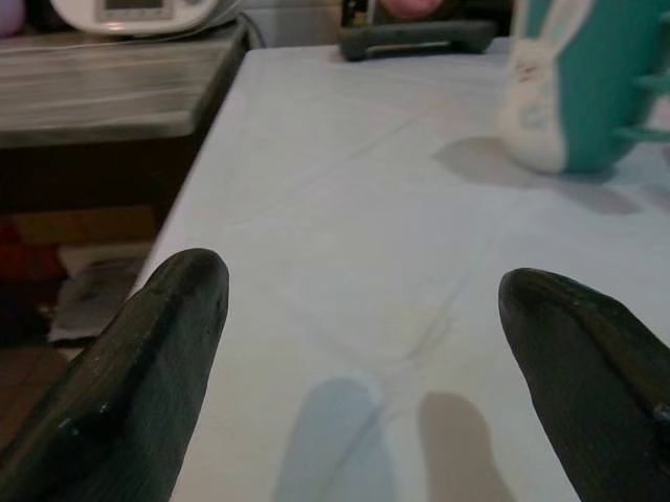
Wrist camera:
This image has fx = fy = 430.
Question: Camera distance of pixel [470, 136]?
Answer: approximately 11.8 in

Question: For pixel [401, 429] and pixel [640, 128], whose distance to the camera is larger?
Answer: pixel [640, 128]

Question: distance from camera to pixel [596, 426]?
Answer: approximately 2.7 in

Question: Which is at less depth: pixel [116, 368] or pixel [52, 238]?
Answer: pixel [116, 368]

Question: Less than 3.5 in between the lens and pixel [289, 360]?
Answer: no

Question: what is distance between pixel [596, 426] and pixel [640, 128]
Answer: approximately 7.5 in

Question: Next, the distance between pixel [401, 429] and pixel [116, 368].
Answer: approximately 3.3 in

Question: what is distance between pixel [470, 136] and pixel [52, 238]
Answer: approximately 38.2 in

